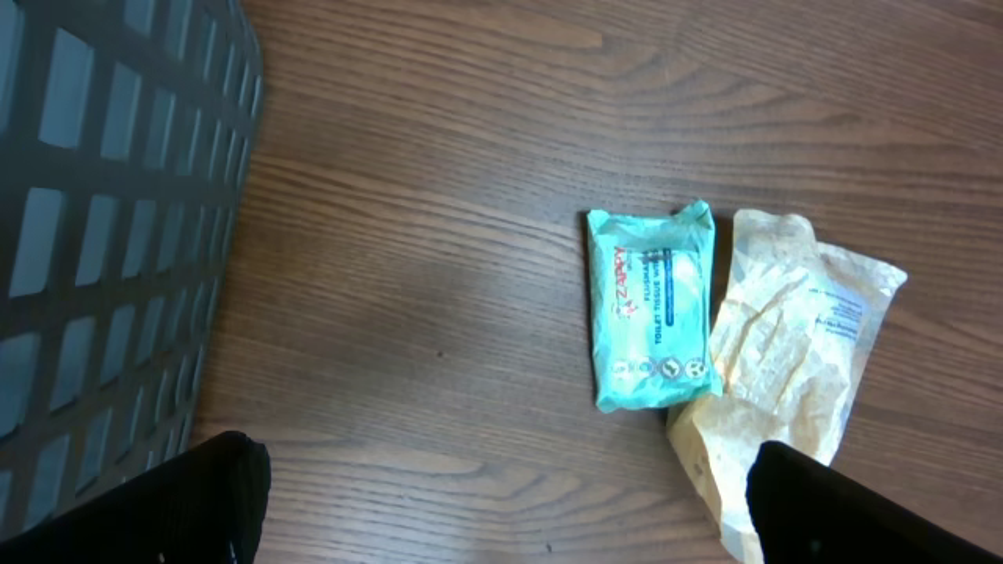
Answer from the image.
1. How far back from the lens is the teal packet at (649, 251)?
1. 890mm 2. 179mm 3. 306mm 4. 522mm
3. 306mm
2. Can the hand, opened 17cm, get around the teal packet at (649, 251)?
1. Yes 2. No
1. Yes
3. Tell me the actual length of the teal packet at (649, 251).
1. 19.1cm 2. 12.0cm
2. 12.0cm
